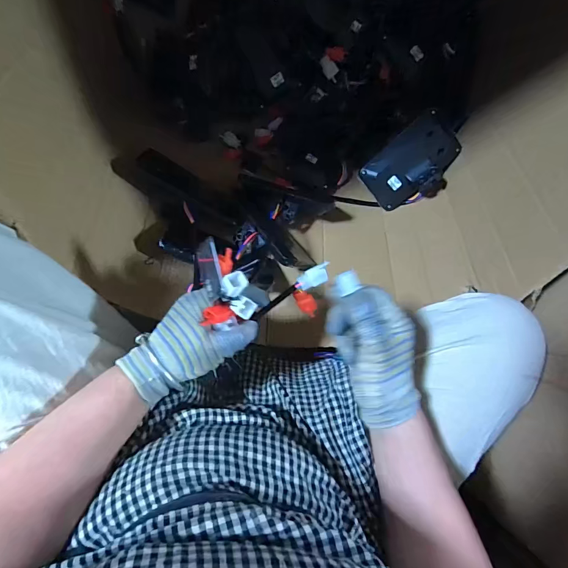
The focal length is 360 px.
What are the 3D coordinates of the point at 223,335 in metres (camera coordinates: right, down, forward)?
(-0.058, 0.050, 0.347)

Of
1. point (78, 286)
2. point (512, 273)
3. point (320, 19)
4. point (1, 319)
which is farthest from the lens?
point (320, 19)

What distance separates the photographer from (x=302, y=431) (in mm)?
383

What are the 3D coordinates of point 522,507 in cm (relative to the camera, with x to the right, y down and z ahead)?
(28.6, 26.8, 42.3)

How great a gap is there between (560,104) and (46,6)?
0.617m

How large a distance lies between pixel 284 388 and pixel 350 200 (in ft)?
1.309

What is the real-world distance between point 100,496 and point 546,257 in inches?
19.46

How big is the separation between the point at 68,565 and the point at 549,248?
0.515 m

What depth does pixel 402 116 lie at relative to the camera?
2.134 feet

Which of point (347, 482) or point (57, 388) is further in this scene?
point (347, 482)

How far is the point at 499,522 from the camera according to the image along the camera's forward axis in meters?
0.484

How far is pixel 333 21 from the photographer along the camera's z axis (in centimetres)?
56.2

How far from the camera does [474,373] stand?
37.6 centimetres

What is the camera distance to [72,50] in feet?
1.568

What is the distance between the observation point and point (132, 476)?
294 mm

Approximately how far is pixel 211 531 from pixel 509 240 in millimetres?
458

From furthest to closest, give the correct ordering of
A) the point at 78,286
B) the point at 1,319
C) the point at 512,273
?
1. the point at 512,273
2. the point at 78,286
3. the point at 1,319

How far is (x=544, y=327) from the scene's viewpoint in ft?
1.356

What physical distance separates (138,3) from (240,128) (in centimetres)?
23.7

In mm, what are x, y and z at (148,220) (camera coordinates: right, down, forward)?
(-199, -93, 534)

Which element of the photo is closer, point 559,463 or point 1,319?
point 1,319

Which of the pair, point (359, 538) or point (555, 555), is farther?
point (555, 555)

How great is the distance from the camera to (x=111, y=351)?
1.194 feet
